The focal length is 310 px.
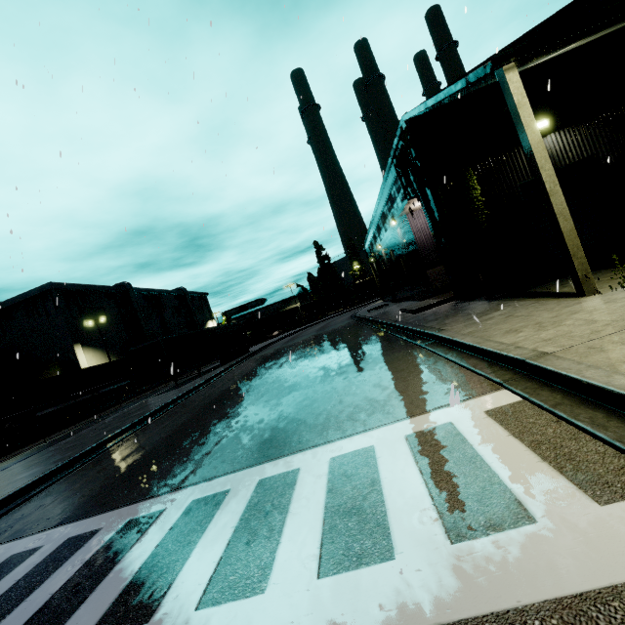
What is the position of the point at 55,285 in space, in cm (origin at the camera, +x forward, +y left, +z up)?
(3700, 3047, 318)

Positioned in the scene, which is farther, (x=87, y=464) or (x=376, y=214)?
(x=376, y=214)

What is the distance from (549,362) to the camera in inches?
160

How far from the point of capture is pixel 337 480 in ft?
12.0

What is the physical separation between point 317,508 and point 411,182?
1460 centimetres

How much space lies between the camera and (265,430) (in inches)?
254

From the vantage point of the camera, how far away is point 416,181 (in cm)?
1318

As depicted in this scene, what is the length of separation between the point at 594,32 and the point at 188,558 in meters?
13.4

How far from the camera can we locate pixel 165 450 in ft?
25.1

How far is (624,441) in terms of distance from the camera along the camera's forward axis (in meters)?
2.57

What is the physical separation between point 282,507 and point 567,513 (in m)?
2.63

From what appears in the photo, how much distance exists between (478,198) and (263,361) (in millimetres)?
15516

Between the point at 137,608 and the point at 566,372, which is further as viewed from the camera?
the point at 566,372

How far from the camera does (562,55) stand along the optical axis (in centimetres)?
1195

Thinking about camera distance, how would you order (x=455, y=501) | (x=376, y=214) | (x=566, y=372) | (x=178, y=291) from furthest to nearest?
1. (x=178, y=291)
2. (x=376, y=214)
3. (x=566, y=372)
4. (x=455, y=501)

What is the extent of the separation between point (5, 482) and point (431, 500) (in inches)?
509

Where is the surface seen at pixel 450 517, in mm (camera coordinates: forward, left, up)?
(2539, -1123, -1662)

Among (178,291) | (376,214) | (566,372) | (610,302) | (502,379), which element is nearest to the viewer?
(566,372)

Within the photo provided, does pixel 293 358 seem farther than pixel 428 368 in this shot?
Yes

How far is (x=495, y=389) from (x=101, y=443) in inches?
476

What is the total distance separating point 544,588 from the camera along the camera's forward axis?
5.88 feet

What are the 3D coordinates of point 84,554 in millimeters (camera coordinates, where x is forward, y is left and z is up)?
(4074, 2973, -3151)

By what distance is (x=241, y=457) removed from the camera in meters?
5.42
